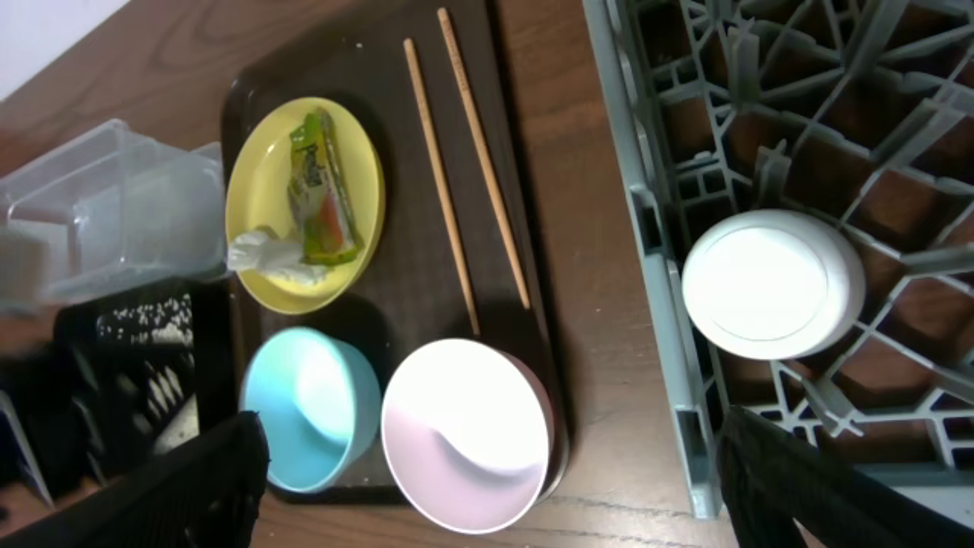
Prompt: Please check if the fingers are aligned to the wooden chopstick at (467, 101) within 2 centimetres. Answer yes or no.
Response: no

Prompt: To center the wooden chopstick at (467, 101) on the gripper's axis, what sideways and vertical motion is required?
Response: left 1.3 centimetres / up 3.5 centimetres

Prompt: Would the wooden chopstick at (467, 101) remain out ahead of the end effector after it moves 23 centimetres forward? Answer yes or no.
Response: yes

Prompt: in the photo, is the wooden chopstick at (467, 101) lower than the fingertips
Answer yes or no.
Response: no

